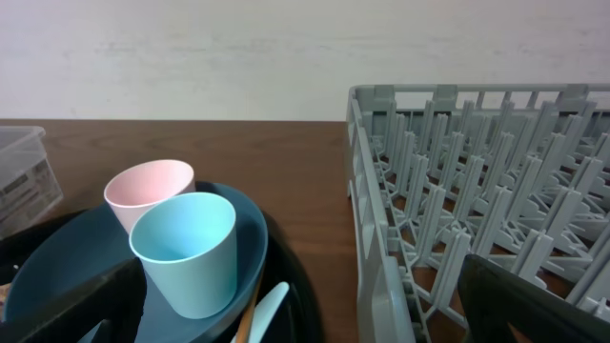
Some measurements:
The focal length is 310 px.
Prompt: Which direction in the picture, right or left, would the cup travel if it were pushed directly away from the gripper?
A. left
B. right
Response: A

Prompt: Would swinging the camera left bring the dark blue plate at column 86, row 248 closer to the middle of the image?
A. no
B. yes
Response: B

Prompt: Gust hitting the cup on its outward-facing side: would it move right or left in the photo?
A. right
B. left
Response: A

